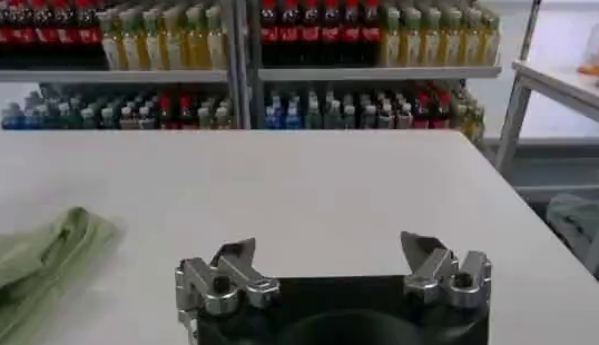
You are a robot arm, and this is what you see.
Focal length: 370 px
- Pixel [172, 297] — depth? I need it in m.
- 0.339 meters
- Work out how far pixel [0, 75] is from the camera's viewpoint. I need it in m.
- 1.337 meters
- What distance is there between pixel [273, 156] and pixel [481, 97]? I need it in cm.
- 161.9 centimeters
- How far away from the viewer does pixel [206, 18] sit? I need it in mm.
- 1303 millimeters
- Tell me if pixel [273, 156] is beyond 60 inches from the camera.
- No
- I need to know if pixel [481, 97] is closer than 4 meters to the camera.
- Yes
